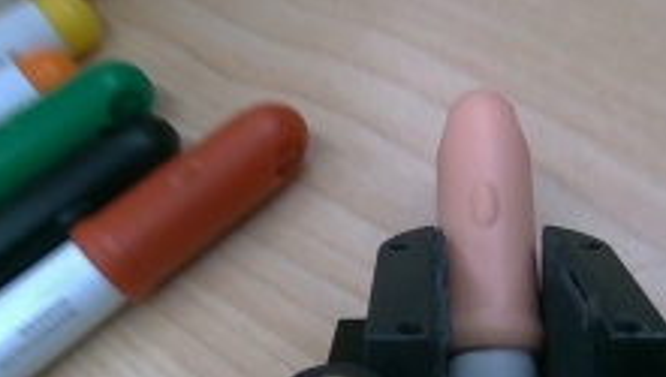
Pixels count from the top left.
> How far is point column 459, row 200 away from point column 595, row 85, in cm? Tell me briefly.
It comes to 6.2 centimeters.
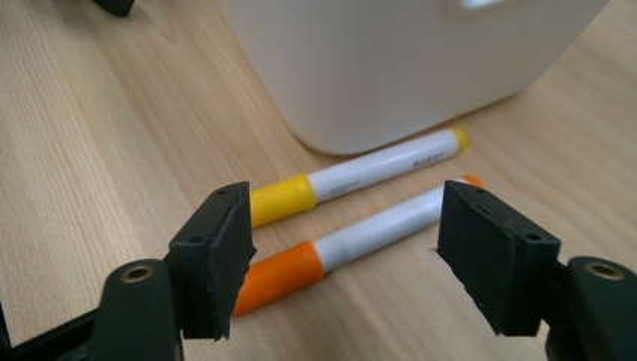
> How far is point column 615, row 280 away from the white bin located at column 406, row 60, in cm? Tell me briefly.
It comes to 8.5 centimeters.
